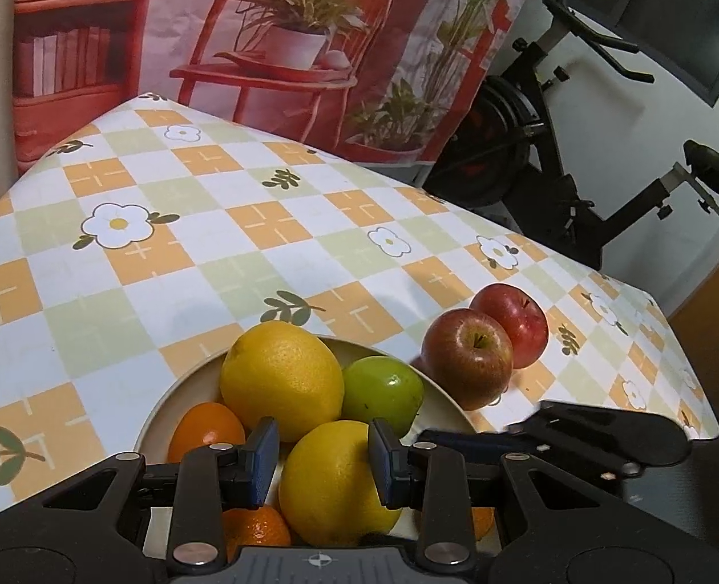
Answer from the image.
> In this image, is the table @ (147, 296) over 12 centimeters away from the camera? Reply YES or NO.
YES.
> Calculate the distance from the table @ (147, 296) to pixel (509, 186). Give it in cm. A rough figure will do. Use a full sentence.
Taking depth into account, the table @ (147, 296) and pixel (509, 186) are 135 centimeters apart.
> Which of pixel (437, 235) or pixel (433, 460) is the shorter distance from the camera? Use a full sentence.
Pixel (437, 235) and pixel (433, 460) differ in depth, and the closer of them is pixel (433, 460).
> Compute the depth of pixel (584, 295) in camera coordinates. Give it in cm. A rough figure will do. Tell me briefly.
Judging by eye, pixel (584, 295) is 51 centimeters from the camera.
> Estimate the distance that separates pixel (437, 235) and pixel (40, 464). Give it in cm. A rough figure will do. Use a full sentence.
Pixel (40, 464) lies at a distance from pixel (437, 235) of about 41 centimeters.
> ok so pixel (308, 343) and pixel (509, 186), which one is further away from the camera in this shot
Use a full sentence.
Between pixel (308, 343) and pixel (509, 186), the one lying at greater depth is pixel (509, 186).
